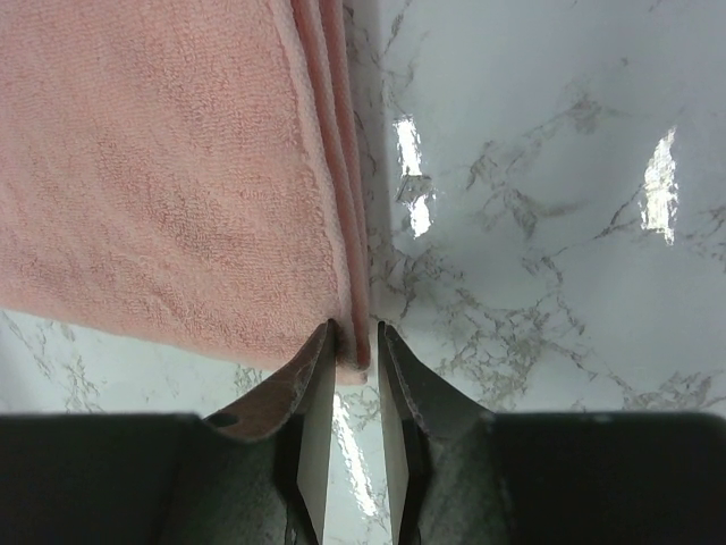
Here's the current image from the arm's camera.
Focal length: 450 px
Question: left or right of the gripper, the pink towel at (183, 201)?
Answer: Left.

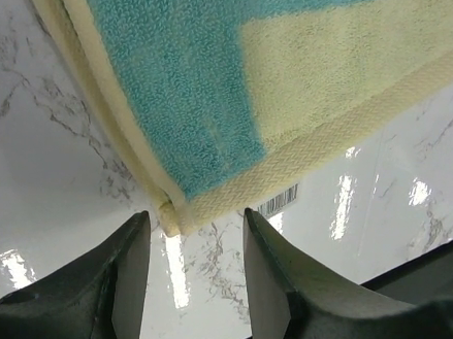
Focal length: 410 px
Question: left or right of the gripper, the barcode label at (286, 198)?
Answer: Right.

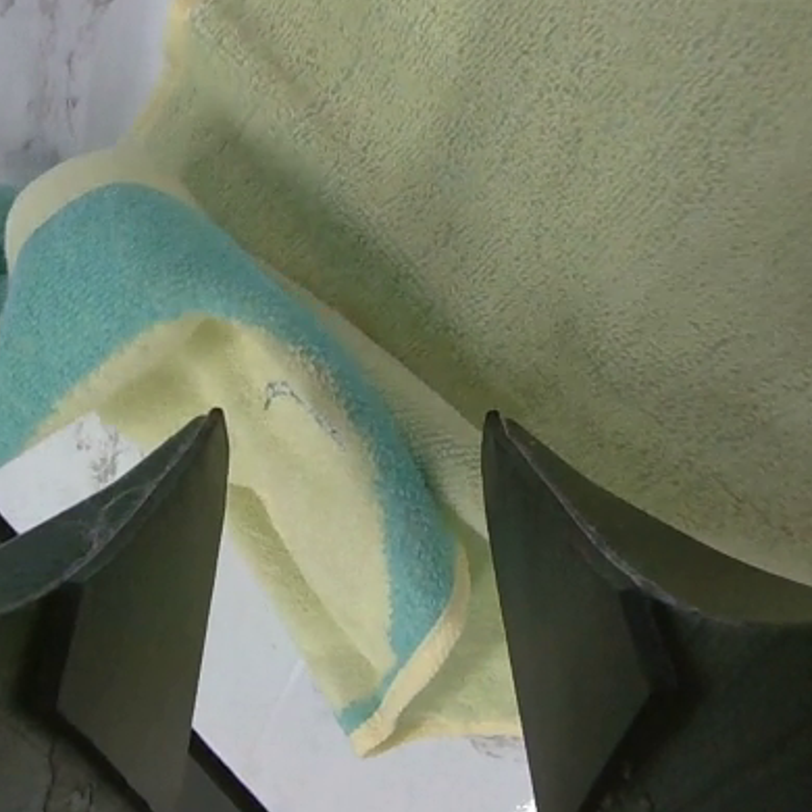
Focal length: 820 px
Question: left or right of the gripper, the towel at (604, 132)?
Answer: Right.

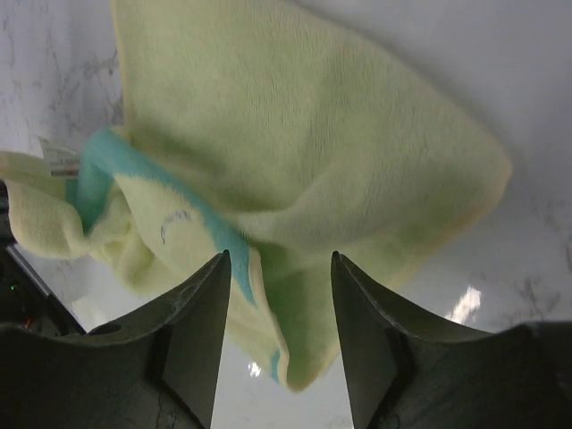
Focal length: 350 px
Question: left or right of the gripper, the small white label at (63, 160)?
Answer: Left.

